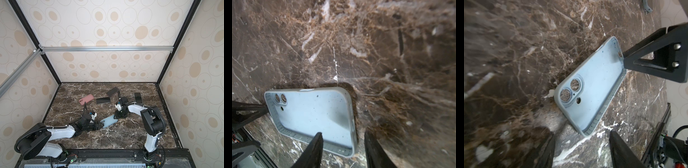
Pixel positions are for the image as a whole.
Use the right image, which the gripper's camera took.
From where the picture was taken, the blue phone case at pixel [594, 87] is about 13.8 centimeters away.
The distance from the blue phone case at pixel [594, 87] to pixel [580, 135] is 6.4 centimeters.
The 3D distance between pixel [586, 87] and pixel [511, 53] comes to 8.7 centimeters.
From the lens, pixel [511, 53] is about 8.3 centimeters away.
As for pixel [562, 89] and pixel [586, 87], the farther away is pixel [586, 87].
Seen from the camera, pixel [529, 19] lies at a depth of 9.2 centimeters.
